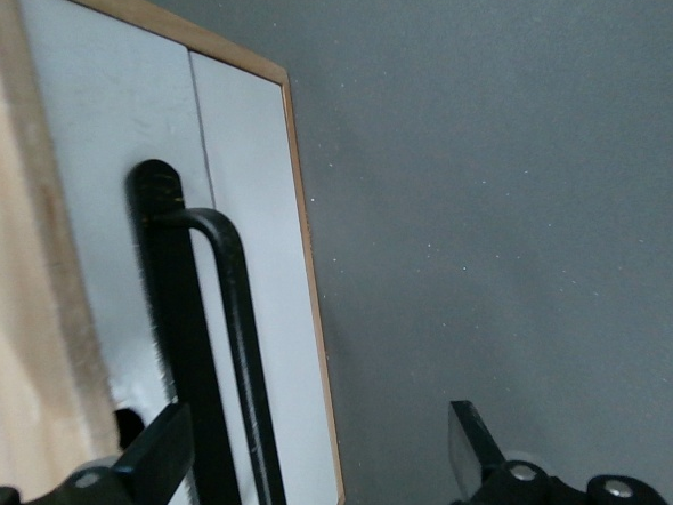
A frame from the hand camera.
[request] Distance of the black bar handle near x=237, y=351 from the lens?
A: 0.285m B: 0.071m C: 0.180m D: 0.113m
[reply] C
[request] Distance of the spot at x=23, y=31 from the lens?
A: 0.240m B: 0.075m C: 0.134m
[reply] C
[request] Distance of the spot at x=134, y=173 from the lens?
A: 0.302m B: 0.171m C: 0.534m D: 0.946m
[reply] B
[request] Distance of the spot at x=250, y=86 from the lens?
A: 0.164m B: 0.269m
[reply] B
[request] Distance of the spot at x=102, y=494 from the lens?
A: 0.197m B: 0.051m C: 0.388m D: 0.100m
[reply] D
